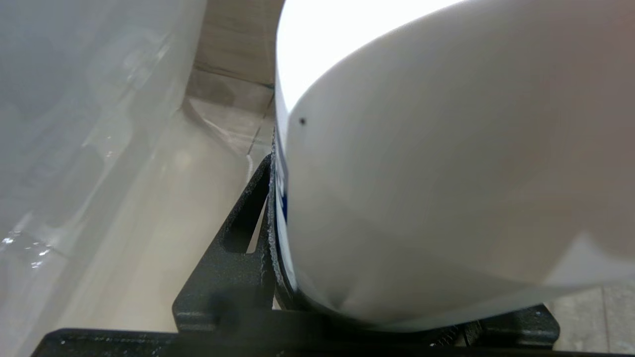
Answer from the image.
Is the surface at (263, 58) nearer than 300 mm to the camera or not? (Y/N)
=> N
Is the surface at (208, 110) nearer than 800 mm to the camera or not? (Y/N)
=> Y
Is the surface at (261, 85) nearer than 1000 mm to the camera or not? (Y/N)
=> Y
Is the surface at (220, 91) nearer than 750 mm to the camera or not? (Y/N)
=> Y
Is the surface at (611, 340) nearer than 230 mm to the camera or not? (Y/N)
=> N
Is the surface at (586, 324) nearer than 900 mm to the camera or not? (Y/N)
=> Y
